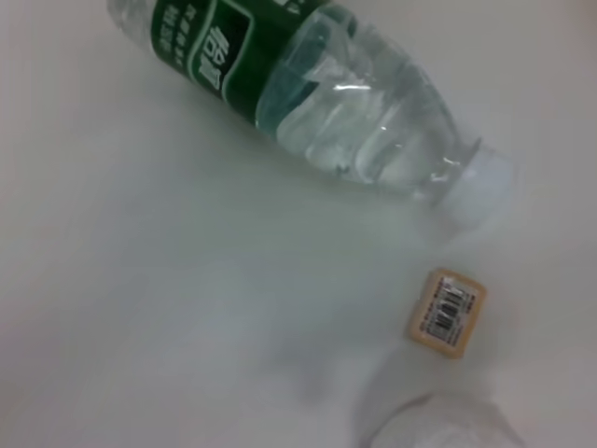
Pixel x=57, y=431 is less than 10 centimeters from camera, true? no
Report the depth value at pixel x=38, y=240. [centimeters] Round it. It's 25 centimeters away.
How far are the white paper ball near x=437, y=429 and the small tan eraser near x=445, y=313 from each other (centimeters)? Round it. Somewhere around 5 centimeters.
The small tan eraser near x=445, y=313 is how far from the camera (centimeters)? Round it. Approximately 23 centimeters.
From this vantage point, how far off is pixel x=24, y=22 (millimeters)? Pixel x=24, y=22 sits about 279 millimeters away.
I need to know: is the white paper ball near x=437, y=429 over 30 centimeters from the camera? no
